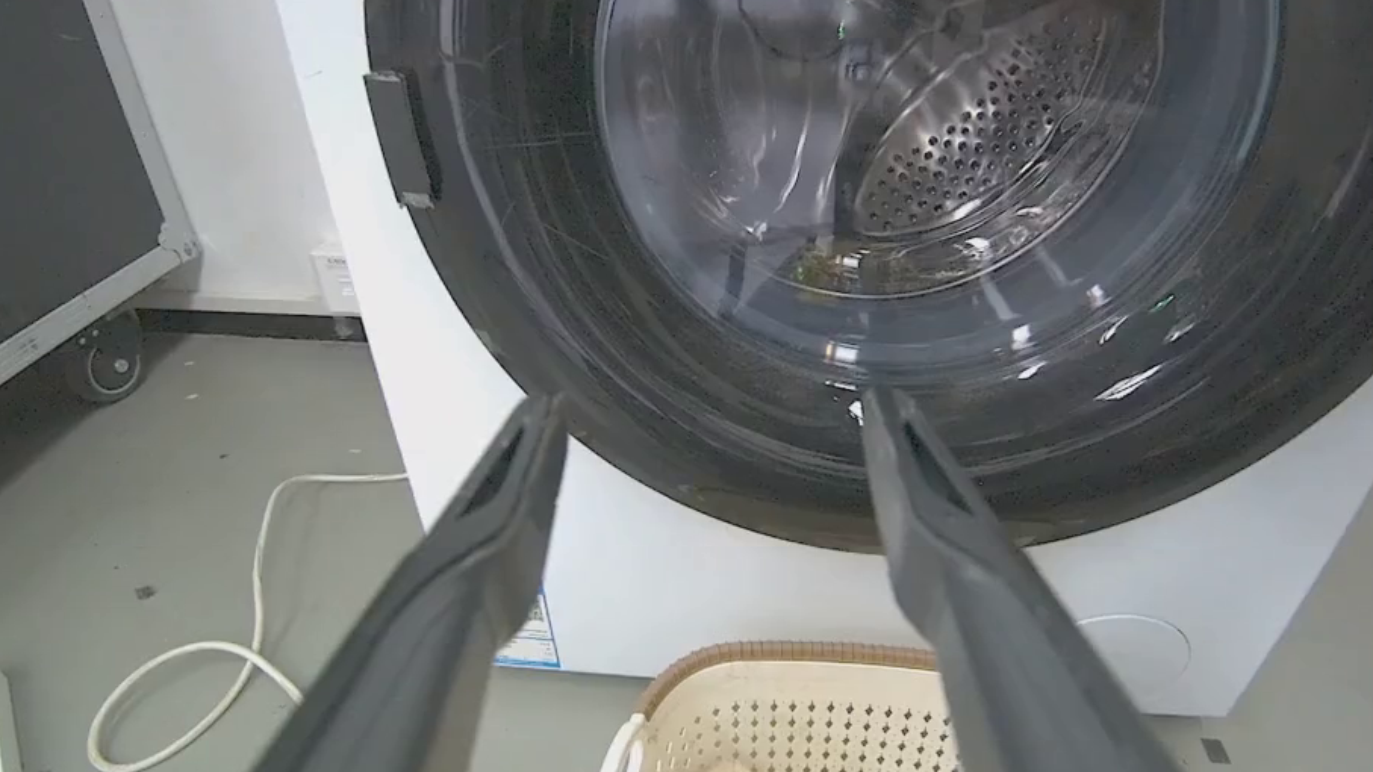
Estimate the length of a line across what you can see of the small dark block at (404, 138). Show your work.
True size ≈ 6.2 cm
Edge pixels: (385, 70), (424, 208)
Size in pixels = √((424 - 385)² + (208 - 70)²) = 143 px
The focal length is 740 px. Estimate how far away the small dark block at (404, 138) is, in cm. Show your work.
Depth = focal length · true size / size in pixels = 740 · 6.2 / 143 = 32.1 cm
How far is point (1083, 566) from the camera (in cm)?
48.4
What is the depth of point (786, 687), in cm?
48.7
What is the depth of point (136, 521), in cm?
81.6
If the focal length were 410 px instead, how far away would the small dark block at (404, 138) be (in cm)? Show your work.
Depth = focal length · true size / size in pixels = 410 · 6.2 / 143 = 17.8 cm
